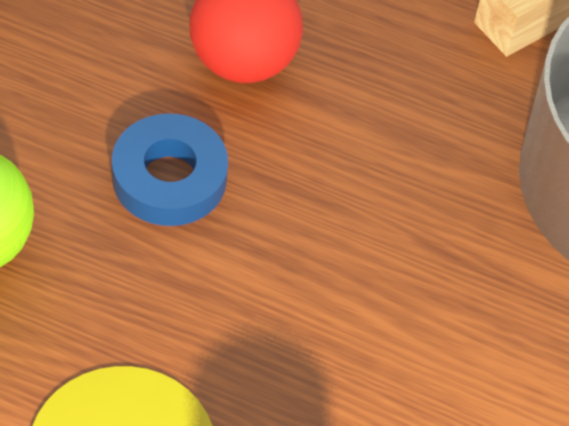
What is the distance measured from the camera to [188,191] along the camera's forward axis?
1.078 metres

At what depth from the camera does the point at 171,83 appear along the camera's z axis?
1145mm

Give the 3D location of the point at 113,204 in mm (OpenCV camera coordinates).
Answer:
(-104, -5, 1092)

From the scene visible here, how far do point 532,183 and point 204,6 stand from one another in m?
0.229

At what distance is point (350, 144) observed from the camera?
44.48 inches

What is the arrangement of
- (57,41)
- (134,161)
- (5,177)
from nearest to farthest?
1. (5,177)
2. (134,161)
3. (57,41)

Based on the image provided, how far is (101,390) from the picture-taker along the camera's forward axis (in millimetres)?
1017

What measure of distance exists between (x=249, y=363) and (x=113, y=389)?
0.263 ft

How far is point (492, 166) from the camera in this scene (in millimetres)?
1128

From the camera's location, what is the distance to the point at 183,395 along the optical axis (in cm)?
101.9

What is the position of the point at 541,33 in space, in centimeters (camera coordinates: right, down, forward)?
(17.0, -11.9, 118.4)

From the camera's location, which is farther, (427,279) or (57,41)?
(57,41)

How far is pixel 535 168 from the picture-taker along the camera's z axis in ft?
3.551

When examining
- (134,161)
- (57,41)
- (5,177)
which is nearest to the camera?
(5,177)

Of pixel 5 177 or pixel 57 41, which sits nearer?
pixel 5 177

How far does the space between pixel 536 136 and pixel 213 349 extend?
23.0cm

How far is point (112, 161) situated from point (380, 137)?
0.172 meters

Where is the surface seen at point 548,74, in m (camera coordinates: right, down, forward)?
(0.155, -0.081, 1.050)

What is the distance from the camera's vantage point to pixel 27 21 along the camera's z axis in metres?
1.164

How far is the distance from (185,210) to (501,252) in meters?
0.194

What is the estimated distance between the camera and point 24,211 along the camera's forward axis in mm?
1026

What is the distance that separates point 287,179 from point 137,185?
0.096 metres
